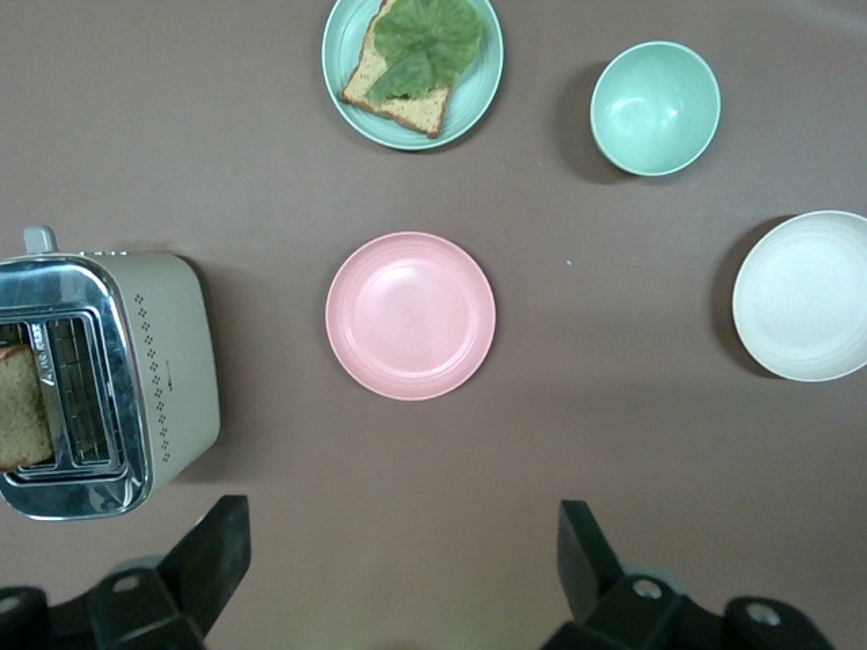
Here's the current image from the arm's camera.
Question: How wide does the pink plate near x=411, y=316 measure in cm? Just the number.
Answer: 20.2

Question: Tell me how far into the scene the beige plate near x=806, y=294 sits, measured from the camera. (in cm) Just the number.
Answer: 60.0

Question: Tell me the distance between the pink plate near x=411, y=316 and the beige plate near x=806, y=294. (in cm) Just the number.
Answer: 45.9

